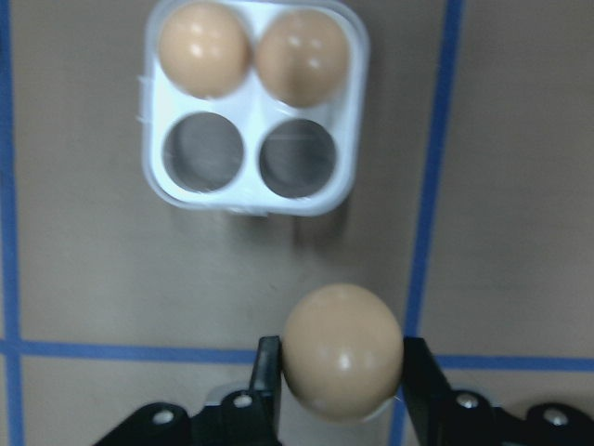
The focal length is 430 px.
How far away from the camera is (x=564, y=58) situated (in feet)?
0.767

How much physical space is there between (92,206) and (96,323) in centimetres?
7.0

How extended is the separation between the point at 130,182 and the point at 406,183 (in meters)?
0.155

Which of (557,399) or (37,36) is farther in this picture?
(557,399)

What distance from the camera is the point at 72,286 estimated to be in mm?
249

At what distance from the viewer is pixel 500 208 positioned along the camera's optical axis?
0.807 ft

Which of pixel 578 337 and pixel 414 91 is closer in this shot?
pixel 414 91

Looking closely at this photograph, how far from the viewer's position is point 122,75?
0.231 meters

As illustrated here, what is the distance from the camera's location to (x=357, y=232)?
9.73 inches

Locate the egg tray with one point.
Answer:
(249, 186)

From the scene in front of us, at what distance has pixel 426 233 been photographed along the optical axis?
0.248m

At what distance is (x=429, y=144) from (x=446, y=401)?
0.532 ft

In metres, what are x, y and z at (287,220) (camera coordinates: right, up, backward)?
(-0.008, 0.002, -0.246)

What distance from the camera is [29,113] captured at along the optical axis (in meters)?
0.234

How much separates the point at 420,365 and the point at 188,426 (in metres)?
0.068

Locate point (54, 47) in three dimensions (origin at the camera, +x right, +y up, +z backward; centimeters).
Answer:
(-13.2, 9.4, -22.9)

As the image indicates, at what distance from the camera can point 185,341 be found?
0.840ft
